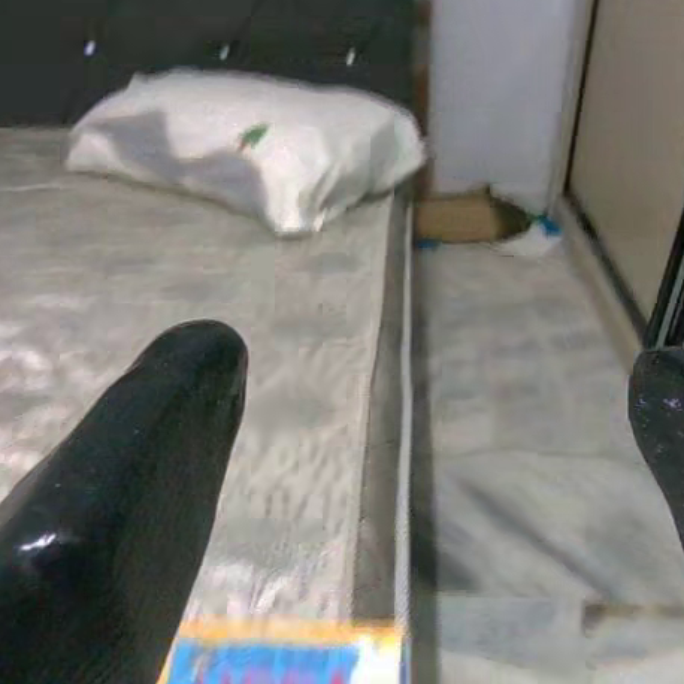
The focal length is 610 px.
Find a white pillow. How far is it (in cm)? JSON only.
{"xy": [254, 150], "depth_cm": 93.9}
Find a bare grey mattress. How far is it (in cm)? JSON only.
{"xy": [97, 357], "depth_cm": 68.0}
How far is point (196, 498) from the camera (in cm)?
8.2
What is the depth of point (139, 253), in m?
0.887
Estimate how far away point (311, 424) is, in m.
0.600
